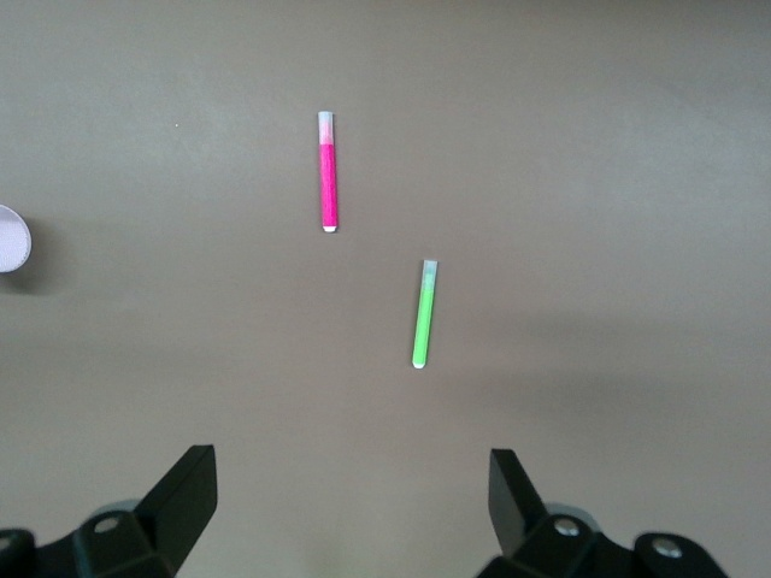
<question>fingers to the green pen seen at [423, 313] how far
No need to be exact. Write numbers in words.</question>
<answer>Forty centimetres</answer>
